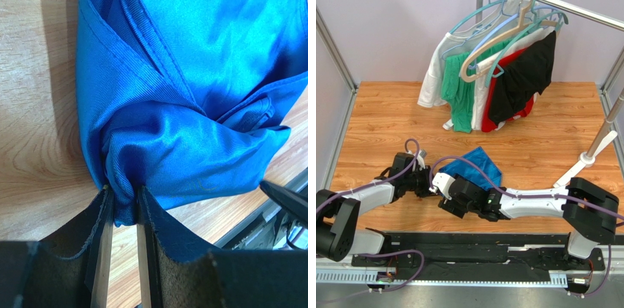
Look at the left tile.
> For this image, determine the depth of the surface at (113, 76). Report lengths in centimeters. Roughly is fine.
12
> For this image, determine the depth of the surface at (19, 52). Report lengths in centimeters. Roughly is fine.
10
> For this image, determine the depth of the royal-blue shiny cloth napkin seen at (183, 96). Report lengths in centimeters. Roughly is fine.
16
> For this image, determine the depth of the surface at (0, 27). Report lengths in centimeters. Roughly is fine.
9
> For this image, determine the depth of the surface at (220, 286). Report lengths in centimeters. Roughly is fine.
3
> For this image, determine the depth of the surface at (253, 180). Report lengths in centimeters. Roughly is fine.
22
